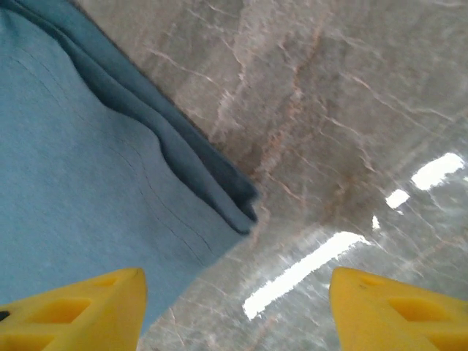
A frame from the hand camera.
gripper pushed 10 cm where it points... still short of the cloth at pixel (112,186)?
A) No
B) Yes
A)

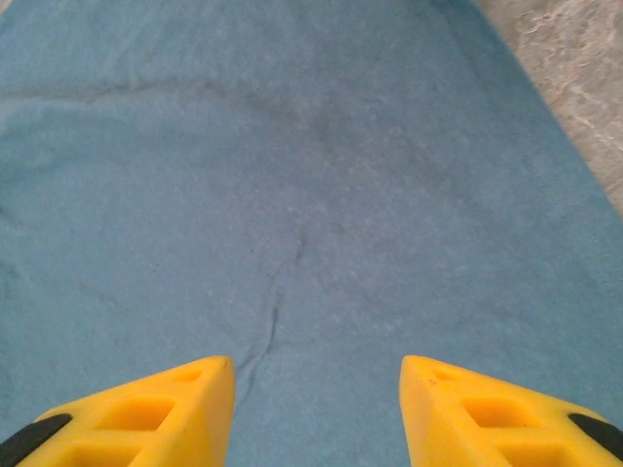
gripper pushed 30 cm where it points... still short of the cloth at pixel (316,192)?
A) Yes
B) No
B)

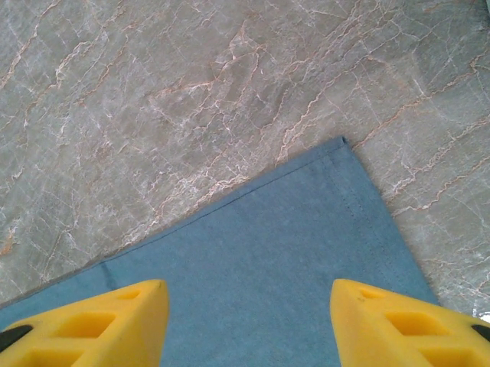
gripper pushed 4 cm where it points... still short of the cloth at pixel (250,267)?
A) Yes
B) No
A)

